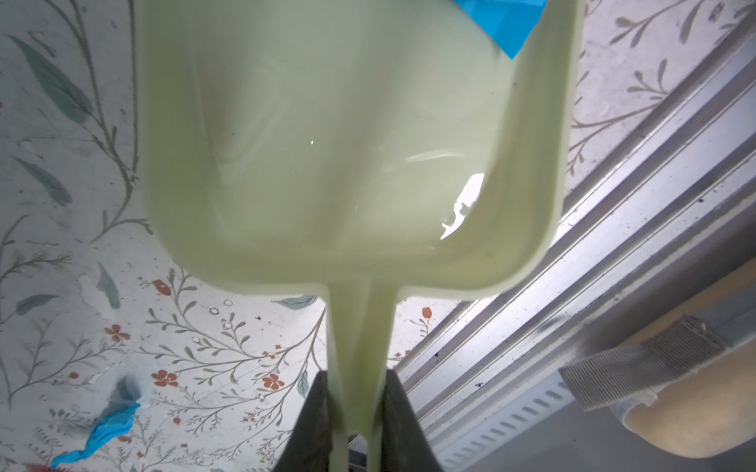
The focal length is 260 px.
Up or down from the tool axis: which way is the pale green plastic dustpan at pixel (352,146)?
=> up
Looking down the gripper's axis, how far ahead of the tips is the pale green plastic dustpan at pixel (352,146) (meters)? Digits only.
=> 0.050
